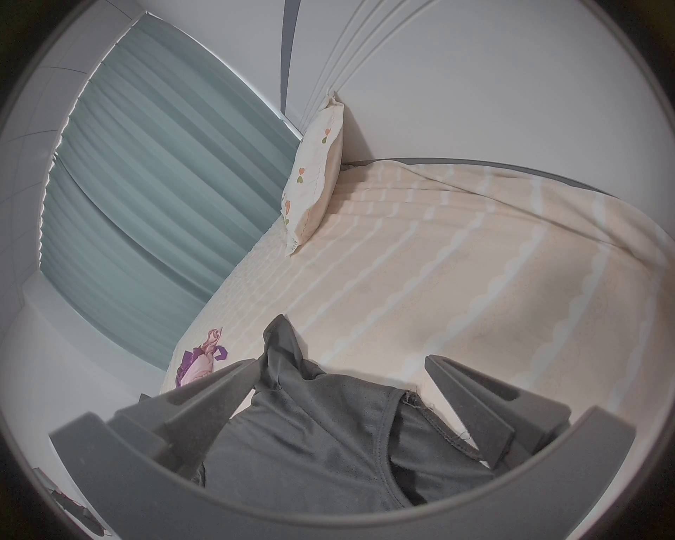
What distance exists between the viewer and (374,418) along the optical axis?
135mm

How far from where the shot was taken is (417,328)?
0.175 meters

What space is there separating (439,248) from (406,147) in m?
0.258

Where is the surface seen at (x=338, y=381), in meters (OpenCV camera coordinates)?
(0.002, 0.119, 0.178)

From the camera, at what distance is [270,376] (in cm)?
25.2

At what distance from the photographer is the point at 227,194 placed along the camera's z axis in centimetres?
120.1

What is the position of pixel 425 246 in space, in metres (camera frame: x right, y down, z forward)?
(0.120, -0.032, 0.233)

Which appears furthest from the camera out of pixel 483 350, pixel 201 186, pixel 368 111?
pixel 201 186

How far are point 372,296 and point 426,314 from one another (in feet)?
0.261

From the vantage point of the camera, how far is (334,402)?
16.3cm

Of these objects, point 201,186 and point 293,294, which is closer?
point 293,294

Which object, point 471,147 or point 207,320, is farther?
point 207,320

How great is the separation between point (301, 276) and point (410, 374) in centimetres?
30.3

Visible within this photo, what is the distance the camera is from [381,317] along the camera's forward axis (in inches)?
8.31

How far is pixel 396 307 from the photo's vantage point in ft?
0.683

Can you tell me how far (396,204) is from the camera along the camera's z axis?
1.088 ft

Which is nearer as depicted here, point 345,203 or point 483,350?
point 483,350

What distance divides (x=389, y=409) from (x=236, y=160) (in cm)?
155.9

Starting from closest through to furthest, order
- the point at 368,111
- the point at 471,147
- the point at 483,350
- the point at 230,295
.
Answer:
the point at 483,350 < the point at 471,147 < the point at 368,111 < the point at 230,295

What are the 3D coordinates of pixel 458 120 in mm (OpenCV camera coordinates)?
(167, -207, 176)

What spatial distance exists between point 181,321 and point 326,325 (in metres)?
2.077

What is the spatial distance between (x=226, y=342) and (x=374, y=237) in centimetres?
52.8

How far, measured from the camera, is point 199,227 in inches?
48.37
